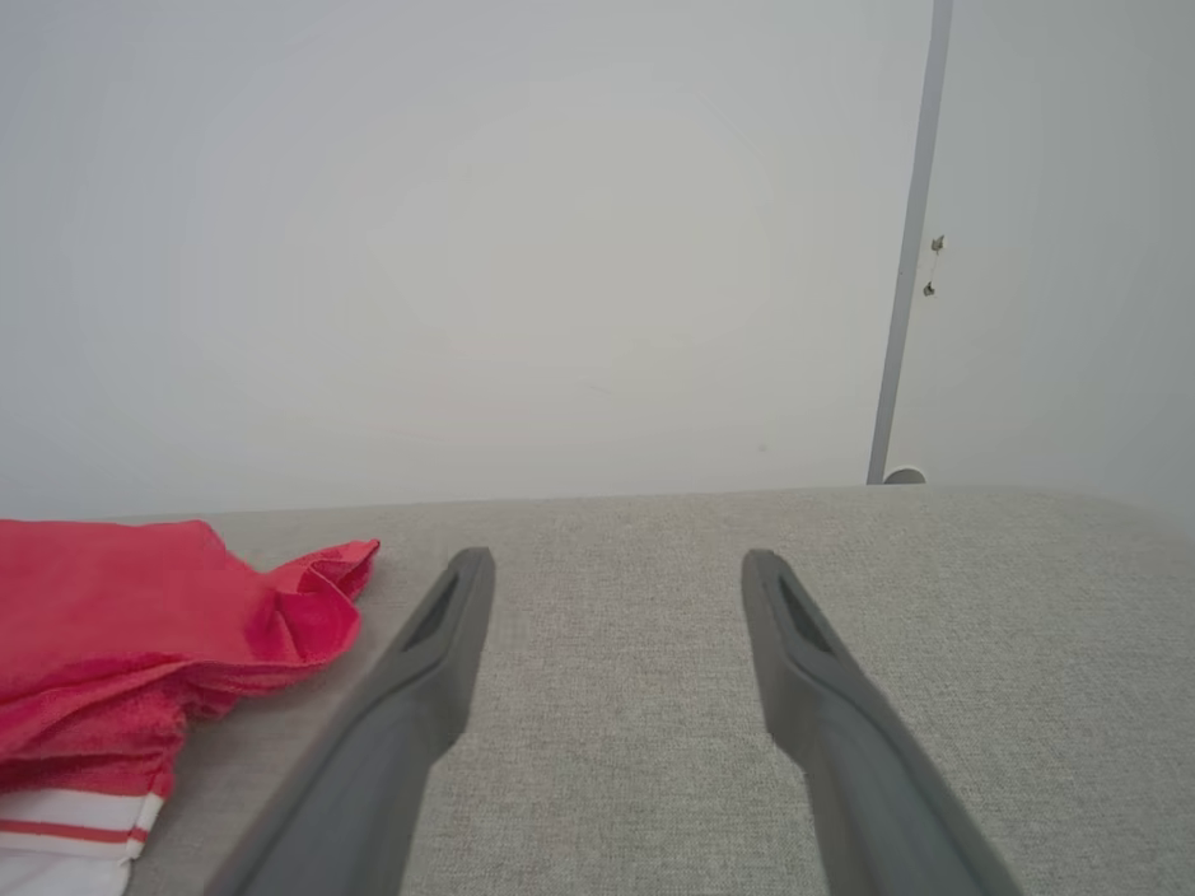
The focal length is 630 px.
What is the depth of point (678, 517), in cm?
37.0
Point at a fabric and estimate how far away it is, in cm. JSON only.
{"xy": [19, 647], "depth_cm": 19.3}
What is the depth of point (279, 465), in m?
0.58
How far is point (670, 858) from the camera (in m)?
0.19
